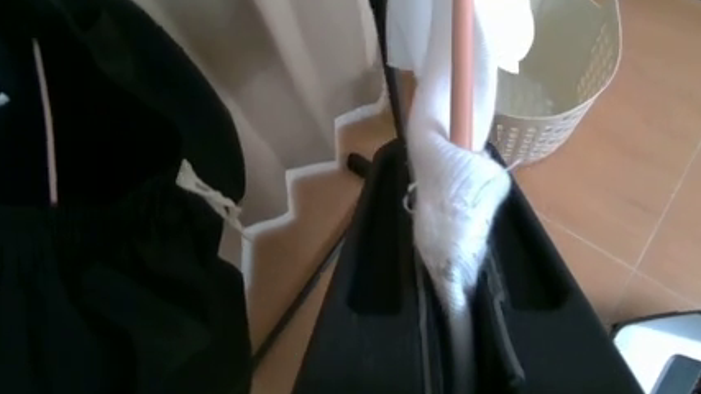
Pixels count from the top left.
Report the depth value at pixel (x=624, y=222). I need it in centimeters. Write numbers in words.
One hundred nineteen centimetres

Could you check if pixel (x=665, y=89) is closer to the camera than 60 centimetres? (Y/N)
N

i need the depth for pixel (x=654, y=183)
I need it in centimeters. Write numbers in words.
One hundred twenty centimetres

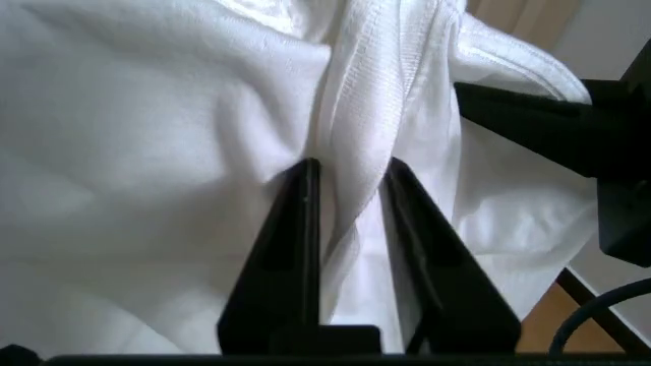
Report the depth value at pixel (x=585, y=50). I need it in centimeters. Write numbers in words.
Ninety-two centimetres

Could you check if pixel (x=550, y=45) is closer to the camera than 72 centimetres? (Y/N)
N

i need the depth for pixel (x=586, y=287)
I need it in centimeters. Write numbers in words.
One hundred fifteen centimetres

